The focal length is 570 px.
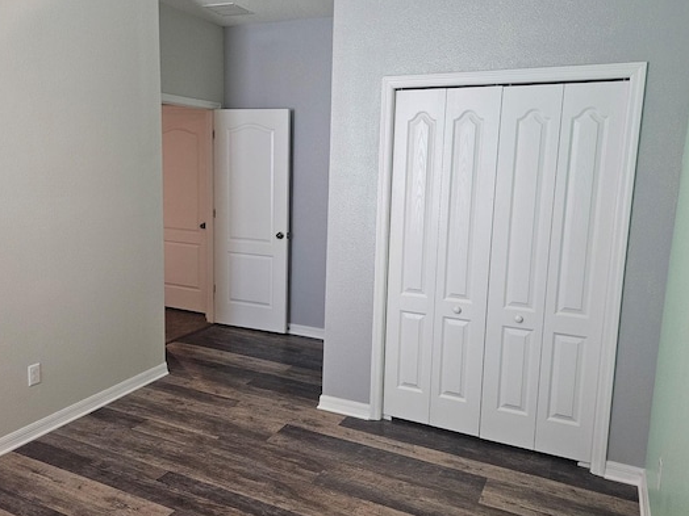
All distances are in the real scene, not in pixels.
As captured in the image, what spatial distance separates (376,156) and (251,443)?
5.88 ft

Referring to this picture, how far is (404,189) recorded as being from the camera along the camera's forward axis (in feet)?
10.9

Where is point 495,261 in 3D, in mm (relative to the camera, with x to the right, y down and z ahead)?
(825, 22, 3168)

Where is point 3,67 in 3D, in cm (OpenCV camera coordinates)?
(-170, -95, 277)

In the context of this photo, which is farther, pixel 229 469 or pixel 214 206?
pixel 214 206

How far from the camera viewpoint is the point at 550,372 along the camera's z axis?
10.3 ft

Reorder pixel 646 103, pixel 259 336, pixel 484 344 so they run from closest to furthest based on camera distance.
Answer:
pixel 646 103 < pixel 484 344 < pixel 259 336

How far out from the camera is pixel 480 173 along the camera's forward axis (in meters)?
3.14

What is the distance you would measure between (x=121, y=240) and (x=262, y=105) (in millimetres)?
2081

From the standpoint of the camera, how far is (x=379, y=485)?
2.83m

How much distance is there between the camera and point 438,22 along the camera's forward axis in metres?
3.13

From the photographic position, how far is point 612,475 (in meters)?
3.00

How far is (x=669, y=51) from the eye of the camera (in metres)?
2.70

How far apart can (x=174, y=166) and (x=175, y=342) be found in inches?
73.8

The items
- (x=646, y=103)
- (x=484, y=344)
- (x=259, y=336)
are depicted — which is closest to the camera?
(x=646, y=103)

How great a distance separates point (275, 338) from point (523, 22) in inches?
131

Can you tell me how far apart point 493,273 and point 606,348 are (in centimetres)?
67

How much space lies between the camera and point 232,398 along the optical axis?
12.4ft

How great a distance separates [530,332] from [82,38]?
301cm

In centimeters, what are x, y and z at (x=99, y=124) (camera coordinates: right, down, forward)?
(-148, -81, 337)

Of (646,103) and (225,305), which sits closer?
(646,103)

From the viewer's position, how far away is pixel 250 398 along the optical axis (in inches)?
149

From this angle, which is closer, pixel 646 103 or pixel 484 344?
pixel 646 103
